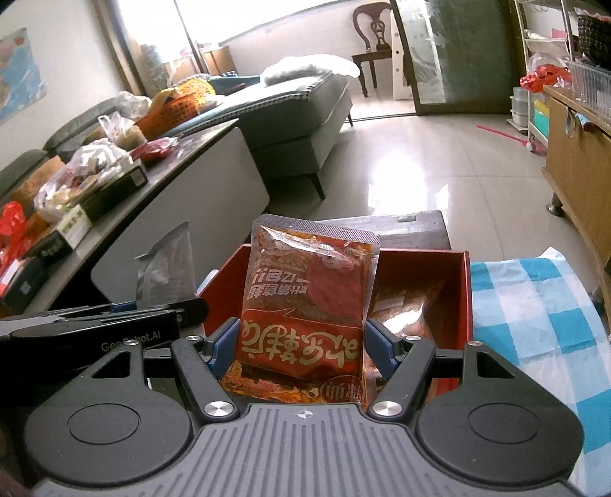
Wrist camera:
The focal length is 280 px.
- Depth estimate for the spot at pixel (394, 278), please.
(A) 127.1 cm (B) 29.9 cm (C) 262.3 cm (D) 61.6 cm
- B
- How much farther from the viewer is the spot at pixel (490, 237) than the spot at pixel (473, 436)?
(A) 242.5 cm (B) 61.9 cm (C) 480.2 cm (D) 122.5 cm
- B
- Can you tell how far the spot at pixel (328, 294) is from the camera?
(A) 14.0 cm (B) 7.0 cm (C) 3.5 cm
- A
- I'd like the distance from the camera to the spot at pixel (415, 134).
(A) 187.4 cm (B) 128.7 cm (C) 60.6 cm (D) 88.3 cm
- B
